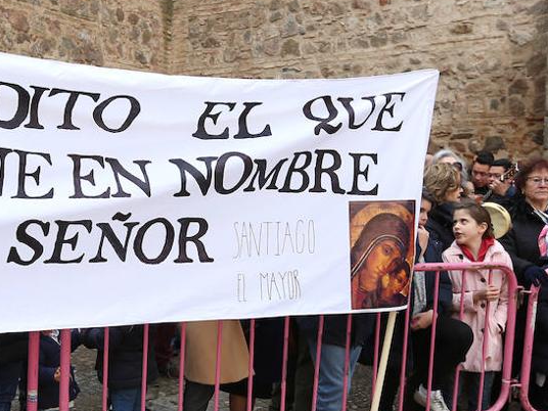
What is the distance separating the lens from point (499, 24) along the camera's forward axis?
33.4 feet

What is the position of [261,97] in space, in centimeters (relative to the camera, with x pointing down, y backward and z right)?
(-47, -352, -7)

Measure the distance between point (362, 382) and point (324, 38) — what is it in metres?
6.24

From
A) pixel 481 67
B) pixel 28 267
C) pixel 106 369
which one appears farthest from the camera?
pixel 481 67

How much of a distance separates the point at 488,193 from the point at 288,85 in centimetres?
351

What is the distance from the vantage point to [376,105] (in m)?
3.83

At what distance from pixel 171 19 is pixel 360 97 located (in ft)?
29.1

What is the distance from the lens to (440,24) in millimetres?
10495

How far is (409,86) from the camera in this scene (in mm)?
3907

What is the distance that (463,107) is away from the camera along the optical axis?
34.1 feet

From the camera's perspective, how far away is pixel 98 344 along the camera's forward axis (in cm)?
385

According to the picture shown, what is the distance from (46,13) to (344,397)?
711cm

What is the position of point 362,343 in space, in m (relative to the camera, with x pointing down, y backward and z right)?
(0.73, -4.22, 0.45)

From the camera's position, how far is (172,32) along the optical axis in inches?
477

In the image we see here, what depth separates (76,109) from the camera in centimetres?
303

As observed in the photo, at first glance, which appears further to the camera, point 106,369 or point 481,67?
point 481,67

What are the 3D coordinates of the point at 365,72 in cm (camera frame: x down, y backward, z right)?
(-173, -1084, 113)

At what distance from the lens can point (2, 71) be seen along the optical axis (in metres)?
2.85

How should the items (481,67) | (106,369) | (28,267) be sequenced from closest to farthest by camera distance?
1. (28,267)
2. (106,369)
3. (481,67)

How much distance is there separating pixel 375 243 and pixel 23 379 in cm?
209

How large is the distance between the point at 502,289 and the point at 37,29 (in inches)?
268

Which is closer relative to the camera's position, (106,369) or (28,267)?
(28,267)
